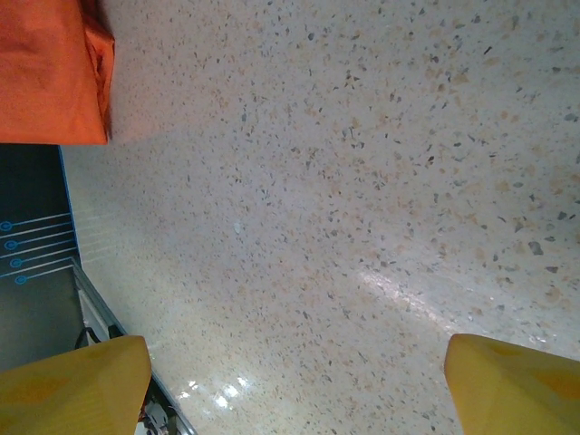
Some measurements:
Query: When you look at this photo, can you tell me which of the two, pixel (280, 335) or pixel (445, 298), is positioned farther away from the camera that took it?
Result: pixel (280, 335)
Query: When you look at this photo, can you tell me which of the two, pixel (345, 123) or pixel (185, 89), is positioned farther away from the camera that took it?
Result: pixel (185, 89)
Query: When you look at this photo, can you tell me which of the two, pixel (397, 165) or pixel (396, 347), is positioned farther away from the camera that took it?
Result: pixel (396, 347)
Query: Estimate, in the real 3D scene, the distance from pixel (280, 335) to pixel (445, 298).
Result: 119 mm
